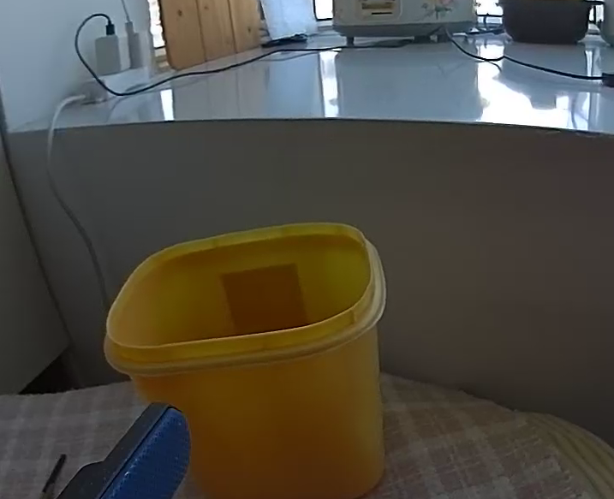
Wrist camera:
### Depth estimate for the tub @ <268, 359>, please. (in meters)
0.222 m

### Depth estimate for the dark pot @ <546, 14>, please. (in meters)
0.723 m

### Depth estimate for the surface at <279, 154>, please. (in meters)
0.411 m

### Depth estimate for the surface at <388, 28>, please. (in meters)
0.780 m

